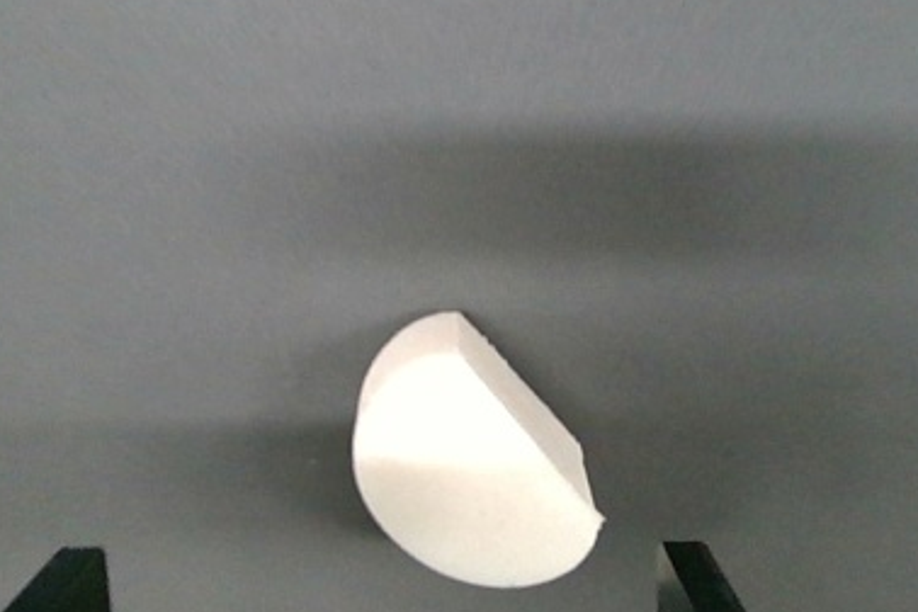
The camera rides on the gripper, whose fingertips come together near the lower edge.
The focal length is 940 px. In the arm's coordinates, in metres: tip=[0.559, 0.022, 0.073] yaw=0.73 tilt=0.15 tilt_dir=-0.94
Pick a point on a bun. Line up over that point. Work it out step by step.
Bun: at (474, 452)
Going straight down, the gripper lands at: (402, 491)
Error right in the picture: about 0.016 m
Error up in the picture: about 0.009 m
Picture right, in the arm's axes = (cos(yaw), sin(yaw)) = (cos(0.73), sin(0.73)) = (0.745, 0.667)
Picture up, in the arm's axes = (-sin(yaw), cos(yaw)) = (-0.667, 0.745)
Move = error right * picture right + error up * picture up = 0.016 * (0.745, 0.667) + 0.009 * (-0.667, 0.745) = (0.006, 0.017) m
New position = tip + move = (0.559, 0.022) + (0.006, 0.017) = (0.565, 0.039) m
Length of the move = sqrt(0.006^2 + 0.017^2) = 0.018 m
Already lined up (within 0.02 m)? 0.018 < 0.02, so yes
